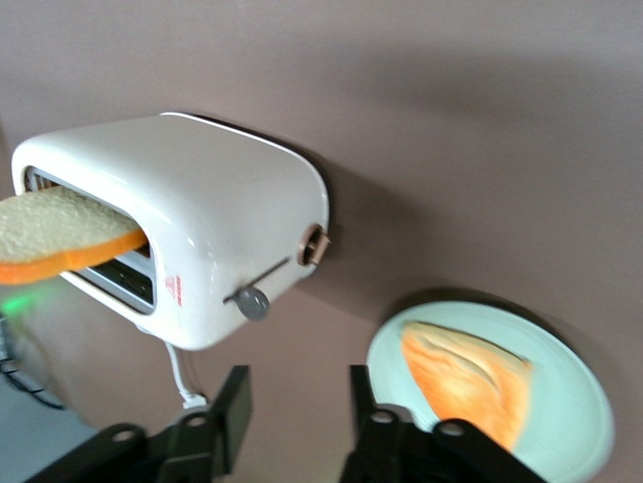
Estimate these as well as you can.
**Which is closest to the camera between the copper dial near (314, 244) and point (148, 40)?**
the copper dial near (314, 244)

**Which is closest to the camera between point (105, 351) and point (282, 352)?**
point (282, 352)

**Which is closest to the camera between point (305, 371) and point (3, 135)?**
point (305, 371)

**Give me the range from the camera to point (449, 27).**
0.267 m

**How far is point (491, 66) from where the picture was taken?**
0.264 m

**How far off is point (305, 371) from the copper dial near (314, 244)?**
0.203 m

